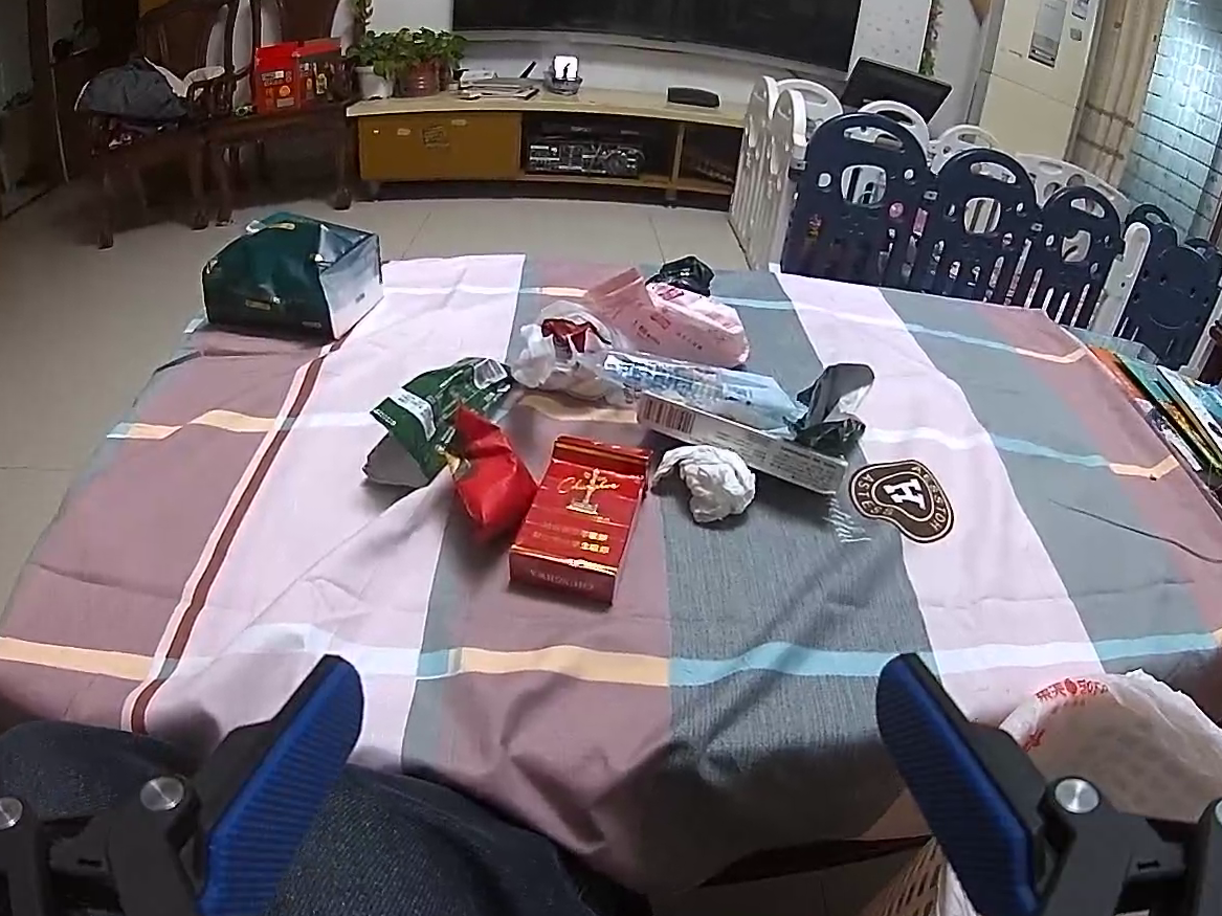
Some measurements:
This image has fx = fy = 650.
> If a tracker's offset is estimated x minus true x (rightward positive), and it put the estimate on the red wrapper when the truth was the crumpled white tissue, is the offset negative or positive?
Negative.
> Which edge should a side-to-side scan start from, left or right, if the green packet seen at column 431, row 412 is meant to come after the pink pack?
Right.
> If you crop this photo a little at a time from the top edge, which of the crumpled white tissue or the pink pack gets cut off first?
The pink pack.
